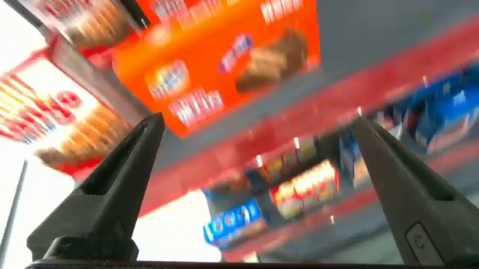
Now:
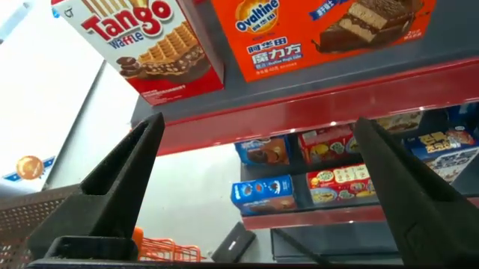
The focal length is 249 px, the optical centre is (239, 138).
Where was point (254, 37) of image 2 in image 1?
[172, 97]
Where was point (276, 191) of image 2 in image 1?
[246, 218]
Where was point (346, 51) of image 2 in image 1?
[261, 86]
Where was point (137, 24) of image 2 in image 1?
[44, 116]
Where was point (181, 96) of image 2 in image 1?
hidden
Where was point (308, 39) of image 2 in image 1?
[224, 86]
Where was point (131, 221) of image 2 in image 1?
on the gripper
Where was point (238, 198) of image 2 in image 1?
[211, 238]
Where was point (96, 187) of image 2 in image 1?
on the gripper
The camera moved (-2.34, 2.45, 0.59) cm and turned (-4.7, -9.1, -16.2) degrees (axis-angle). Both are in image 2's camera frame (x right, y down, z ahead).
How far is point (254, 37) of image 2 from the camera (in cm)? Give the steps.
In image 1: (172, 97)
Lens distortion: small
Corrected for the turn = (172, 97) rotated by (4.7, 9.1, 16.2) degrees = (228, 66)
Shift in y = 66 − 37 = 29 px
Pixels from centre = 66 − 138 = -72 px
Depth = (focal length × move down − pixels from centre × move ahead) ÷ shift = (249 × 2.45 − (-72) × 0.59) ÷ 29 = (610.05 − (-42.48)) ÷ 29 = 652.53 ÷ 29 = 22.5 cm
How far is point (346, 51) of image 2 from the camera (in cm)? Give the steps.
In image 1: (261, 86)
Lens distortion: small
Corrected for the turn = (261, 86) rotated by (4.7, 9.1, 16.2) degrees = (320, 77)
Shift in x = 320 − 346 = -26 px
Pixels from centre = 320 − 239 = 81 px
Depth = (focal length × move right − pixels from centre × move ahead) ÷ shift = (249 × (-2.34) − 81 × 0.59) ÷ (-26) = (-582.66 − 47.79) ÷ (-26) = -630.45 ÷ (-26) = 24.2 cm
